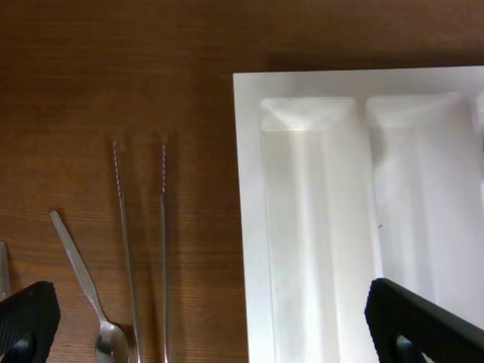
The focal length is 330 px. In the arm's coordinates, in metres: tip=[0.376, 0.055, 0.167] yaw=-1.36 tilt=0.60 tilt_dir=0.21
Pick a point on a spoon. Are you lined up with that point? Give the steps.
Spoon: pixel (118, 344)
Where the gripper would land if lowered straight down: (212, 254)
Error right in the image ≈ -0.072 m
Error up in the image ≈ -0.070 m
Image right, in the arm's axes = (cos(yaw), sin(yaw)) = (cos(-1.36), sin(-1.36)) = (0.209, -0.978)
Image up, in the arm's axes = (-sin(yaw), cos(yaw)) = (0.978, 0.209)
Move = error right · image right + error up · image up = -0.072 · (0.209, -0.978) + (-0.070) · (0.978, 0.209) = (-0.084, 0.056) m
New position = tip + move = (0.376, 0.055) + (-0.084, 0.056) = (0.292, 0.111) m
Length of the move = √((-0.084)² + 0.056²) = 0.101 m
Lined up (within 0.02 m)? 0.101 ≥ 0.02, so no
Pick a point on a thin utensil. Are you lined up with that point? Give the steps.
Thin utensil: pixel (120, 193)
Where the gripper would land if lowered straight down: (212, 254)
Error right in the image ≈ -0.076 m
Error up in the image ≈ 0.049 m
Image right, in the arm's axes = (cos(yaw), sin(yaw)) = (cos(-1.36), sin(-1.36)) = (0.209, -0.978)
Image up, in the arm's axes = (-sin(yaw), cos(yaw)) = (0.978, 0.209)
Move = error right · image right + error up · image up = -0.076 · (0.209, -0.978) + 0.049 · (0.978, 0.209) = (0.032, 0.085) m
New position = tip + move = (0.376, 0.055) + (0.032, 0.085) = (0.408, 0.140) m
Length of the move = √(0.032² + 0.085²) = 0.091 m
Lined up (within 0.02 m)? 0.091 ≥ 0.02, so no
